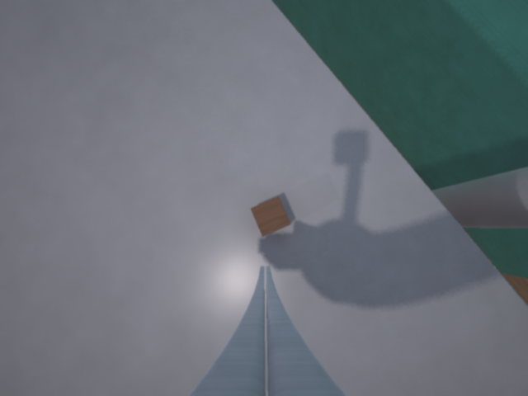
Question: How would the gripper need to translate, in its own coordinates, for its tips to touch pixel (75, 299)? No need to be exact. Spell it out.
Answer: left: twenty-four centimetres, down: eleven centimetres, forward: twelve centimetres

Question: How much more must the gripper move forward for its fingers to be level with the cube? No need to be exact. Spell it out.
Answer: twelve centimetres

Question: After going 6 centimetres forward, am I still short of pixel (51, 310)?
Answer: yes

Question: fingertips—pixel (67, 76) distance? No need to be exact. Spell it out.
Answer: forty centimetres

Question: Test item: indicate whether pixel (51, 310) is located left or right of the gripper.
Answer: left

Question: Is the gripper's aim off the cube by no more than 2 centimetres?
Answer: yes

